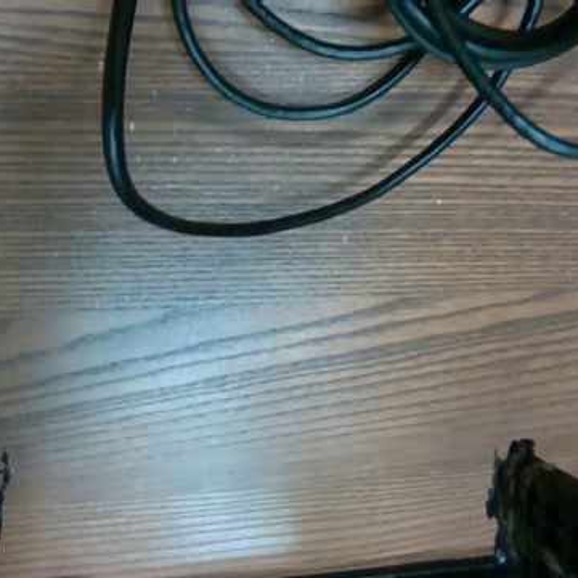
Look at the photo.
the tangled coil fingertip range	14.9cm
